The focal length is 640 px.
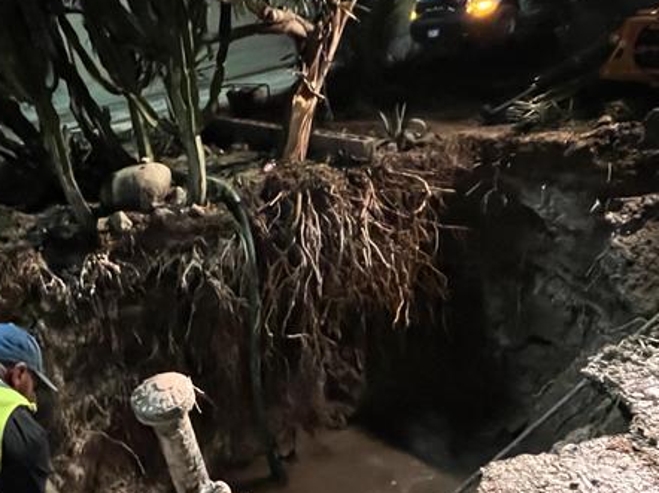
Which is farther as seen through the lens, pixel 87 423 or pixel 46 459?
pixel 87 423

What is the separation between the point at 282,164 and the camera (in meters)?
4.69

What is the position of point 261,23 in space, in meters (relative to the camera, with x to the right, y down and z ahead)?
(-0.51, -1.50, 4.41)

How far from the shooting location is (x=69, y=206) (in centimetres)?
396

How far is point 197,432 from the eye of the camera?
4.58 meters

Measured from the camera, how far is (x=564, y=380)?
4448 mm

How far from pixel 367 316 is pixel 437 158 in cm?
127

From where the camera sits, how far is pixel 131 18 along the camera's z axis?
12.0ft

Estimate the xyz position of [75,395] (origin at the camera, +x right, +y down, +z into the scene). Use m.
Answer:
(-1.65, 0.97, 3.83)

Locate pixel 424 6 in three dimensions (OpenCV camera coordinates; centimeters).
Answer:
(86, -238, 686)

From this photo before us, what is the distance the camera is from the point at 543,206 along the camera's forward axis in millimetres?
4792

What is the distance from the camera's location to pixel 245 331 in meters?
4.47

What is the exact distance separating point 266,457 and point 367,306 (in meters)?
1.43

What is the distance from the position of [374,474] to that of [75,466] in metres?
2.33

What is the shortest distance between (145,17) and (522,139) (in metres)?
2.78

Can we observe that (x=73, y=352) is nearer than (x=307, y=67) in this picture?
Yes

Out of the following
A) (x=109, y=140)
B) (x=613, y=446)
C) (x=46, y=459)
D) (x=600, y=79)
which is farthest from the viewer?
(x=600, y=79)

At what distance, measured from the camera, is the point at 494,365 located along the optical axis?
208 inches

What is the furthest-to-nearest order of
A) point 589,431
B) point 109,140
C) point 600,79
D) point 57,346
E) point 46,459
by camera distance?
point 600,79, point 109,140, point 57,346, point 589,431, point 46,459

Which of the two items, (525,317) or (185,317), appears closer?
(185,317)

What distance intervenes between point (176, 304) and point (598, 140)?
2980 mm

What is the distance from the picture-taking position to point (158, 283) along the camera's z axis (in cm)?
407

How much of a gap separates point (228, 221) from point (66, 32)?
1633mm
